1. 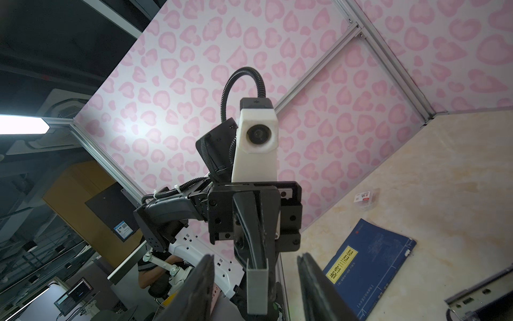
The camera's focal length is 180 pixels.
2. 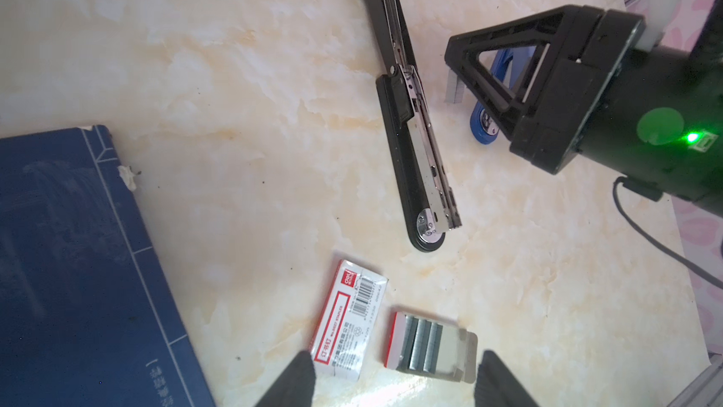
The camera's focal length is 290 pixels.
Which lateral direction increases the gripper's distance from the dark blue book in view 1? left
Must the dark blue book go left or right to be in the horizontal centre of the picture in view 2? right
